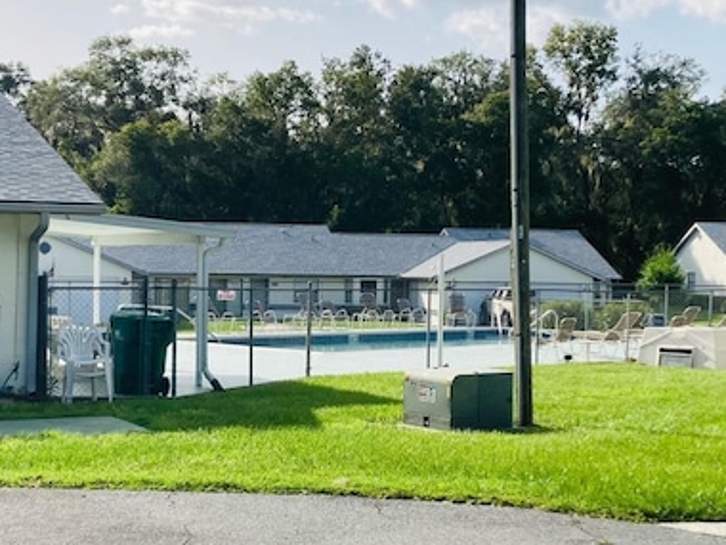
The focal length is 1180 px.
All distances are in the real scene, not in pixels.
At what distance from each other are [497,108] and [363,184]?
9.34 metres

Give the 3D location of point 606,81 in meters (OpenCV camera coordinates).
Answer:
(16.03, -12.55, 78.01)

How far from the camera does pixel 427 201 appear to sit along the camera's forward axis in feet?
238

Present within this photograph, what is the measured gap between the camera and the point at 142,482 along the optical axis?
8.84 meters

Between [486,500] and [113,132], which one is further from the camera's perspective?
[113,132]

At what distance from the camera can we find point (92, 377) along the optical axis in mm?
15073

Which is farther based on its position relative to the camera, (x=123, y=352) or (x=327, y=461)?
(x=123, y=352)

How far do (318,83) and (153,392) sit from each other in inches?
2379

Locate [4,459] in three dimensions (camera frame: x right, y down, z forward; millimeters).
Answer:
(-2977, 1557, 9798)

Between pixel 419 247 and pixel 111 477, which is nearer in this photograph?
pixel 111 477

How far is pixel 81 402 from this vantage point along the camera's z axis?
47.7 feet

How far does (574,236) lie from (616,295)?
5.95 metres

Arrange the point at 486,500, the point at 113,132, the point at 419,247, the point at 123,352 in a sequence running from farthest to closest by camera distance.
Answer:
the point at 113,132, the point at 419,247, the point at 123,352, the point at 486,500

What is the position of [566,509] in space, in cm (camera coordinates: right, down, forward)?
(141, 164, 807)

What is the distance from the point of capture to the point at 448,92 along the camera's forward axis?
252ft

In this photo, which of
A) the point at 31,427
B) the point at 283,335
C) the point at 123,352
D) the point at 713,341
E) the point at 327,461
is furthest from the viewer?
the point at 283,335

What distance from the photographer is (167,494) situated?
852cm

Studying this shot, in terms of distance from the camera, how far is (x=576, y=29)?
3072 inches

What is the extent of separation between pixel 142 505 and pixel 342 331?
28.0 meters

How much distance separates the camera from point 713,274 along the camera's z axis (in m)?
64.0

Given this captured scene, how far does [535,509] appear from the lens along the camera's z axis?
8.08 metres

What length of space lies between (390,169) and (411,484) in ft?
209

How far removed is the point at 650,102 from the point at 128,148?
3331cm
